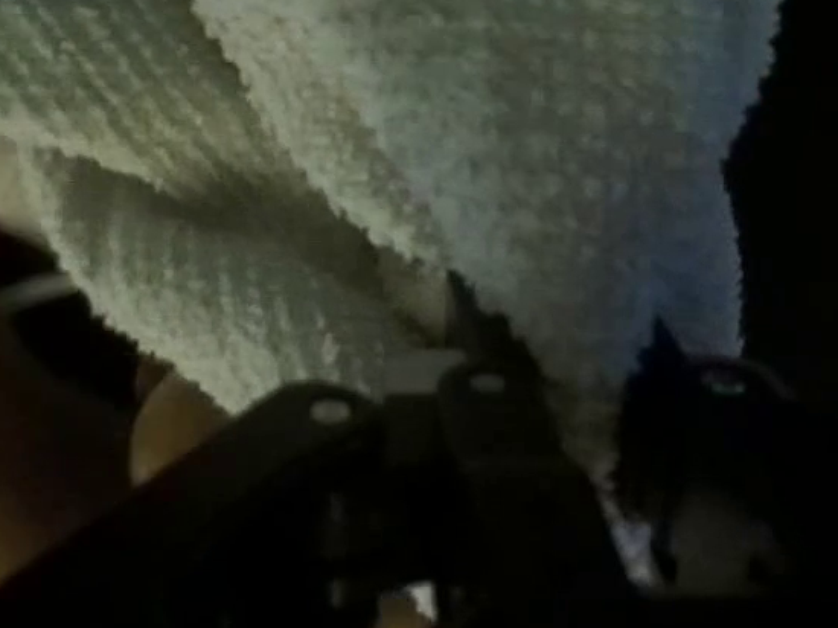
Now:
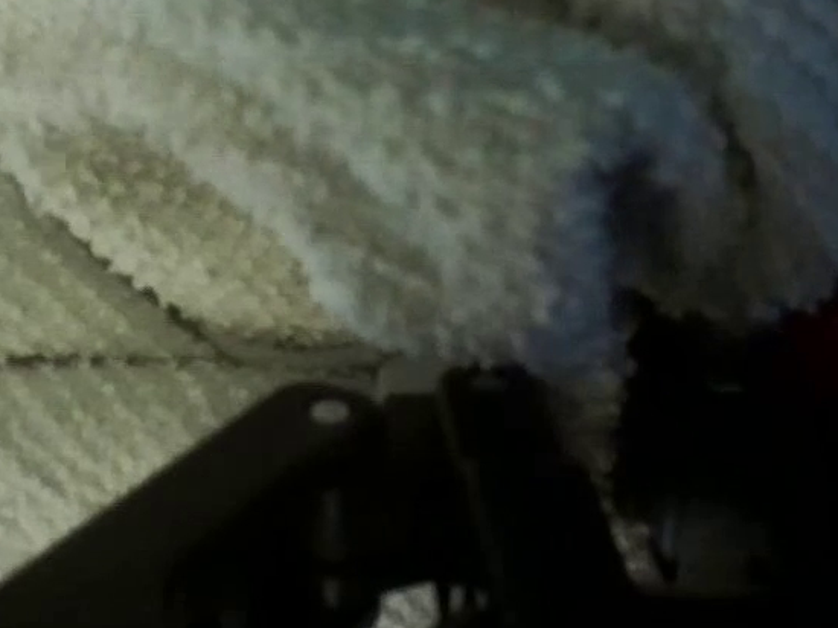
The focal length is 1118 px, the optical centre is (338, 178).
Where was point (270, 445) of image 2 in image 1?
on the gripper
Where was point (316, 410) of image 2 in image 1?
on the gripper
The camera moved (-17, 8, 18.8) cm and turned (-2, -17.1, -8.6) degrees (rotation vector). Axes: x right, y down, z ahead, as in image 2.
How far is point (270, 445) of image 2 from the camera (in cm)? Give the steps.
In image 1: it moves with the camera, so can't triangulate
Estimated depth ≈ 11.3 cm
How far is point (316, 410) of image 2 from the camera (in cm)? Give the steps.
In image 1: it moves with the camera, so can't triangulate
Estimated depth ≈ 11.8 cm
